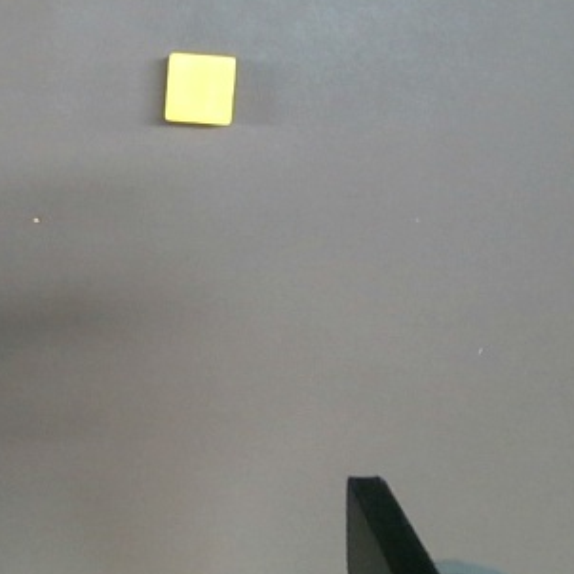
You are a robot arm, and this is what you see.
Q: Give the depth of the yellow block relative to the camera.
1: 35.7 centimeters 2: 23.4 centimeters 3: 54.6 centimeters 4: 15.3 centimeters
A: 3
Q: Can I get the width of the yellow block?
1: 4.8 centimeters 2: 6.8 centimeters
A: 1
